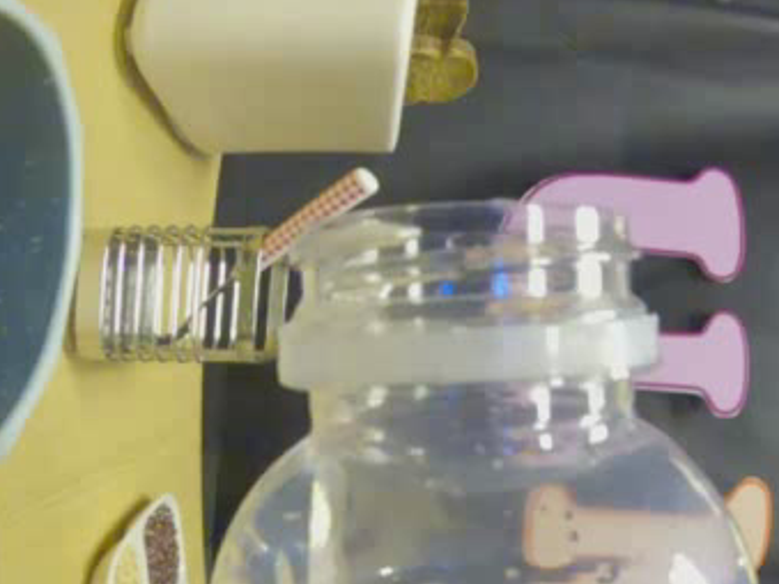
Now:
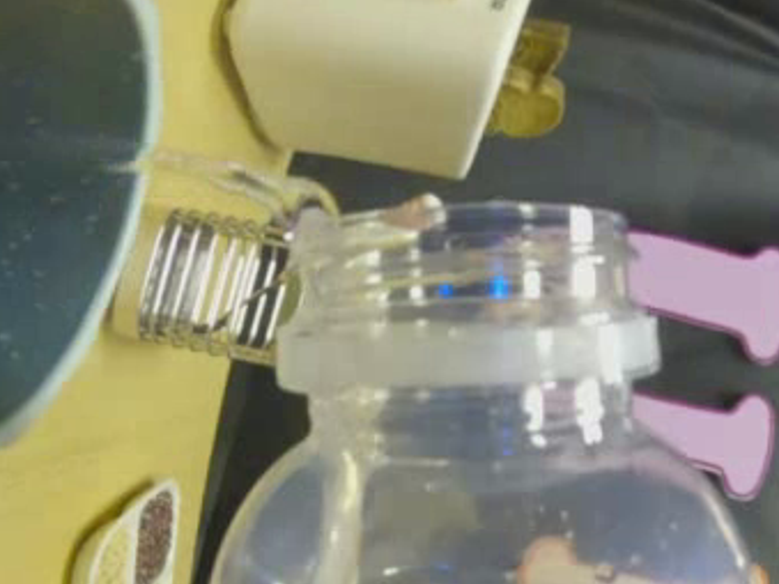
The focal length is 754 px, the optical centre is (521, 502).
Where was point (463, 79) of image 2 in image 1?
[371, 56]
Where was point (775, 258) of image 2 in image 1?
[717, 179]
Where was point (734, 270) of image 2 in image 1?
[678, 196]
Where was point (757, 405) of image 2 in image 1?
[726, 324]
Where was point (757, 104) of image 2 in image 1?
[665, 32]
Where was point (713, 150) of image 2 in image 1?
[631, 83]
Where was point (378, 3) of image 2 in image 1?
out of view
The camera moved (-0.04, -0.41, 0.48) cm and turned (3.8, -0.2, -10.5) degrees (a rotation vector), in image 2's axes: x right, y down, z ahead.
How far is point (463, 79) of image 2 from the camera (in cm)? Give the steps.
In image 1: (371, 56)
Lens distortion: too large to triangulate
Depth ≈ 33.5 cm
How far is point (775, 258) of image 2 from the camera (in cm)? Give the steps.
In image 1: (717, 179)
Lens distortion: too large to triangulate
Depth ≈ 86.2 cm
